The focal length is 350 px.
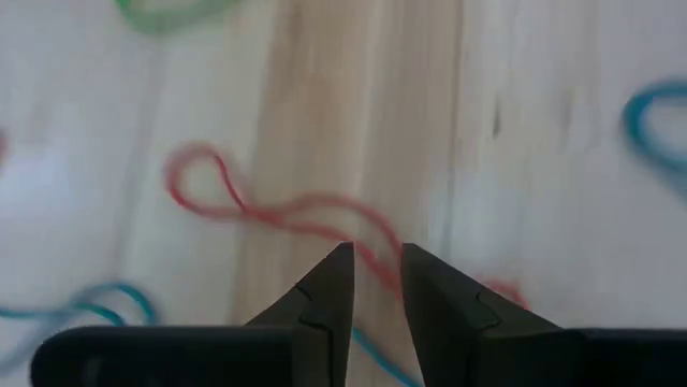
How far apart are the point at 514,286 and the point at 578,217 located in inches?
1.40

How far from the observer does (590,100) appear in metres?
0.136

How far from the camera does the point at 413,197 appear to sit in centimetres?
13.2

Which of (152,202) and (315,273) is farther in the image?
(152,202)

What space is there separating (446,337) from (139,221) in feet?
0.393

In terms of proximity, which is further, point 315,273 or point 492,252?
point 492,252

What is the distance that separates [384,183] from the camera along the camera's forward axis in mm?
133

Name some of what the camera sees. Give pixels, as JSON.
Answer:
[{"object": "red band", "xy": [281, 206]}]

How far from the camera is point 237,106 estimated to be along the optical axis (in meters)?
0.139

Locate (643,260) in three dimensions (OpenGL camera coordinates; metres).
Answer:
(0.109, -0.024, -0.126)

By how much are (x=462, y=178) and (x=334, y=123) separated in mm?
54

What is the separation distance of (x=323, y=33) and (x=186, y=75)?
5.9cm

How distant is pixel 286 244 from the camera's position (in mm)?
131

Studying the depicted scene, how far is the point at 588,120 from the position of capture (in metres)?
0.135

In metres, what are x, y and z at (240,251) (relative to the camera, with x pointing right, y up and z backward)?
(-0.039, -0.021, -0.131)

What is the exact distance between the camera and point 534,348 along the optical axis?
0.044 metres

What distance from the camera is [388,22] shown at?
5.64 inches

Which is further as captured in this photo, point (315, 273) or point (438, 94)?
point (438, 94)
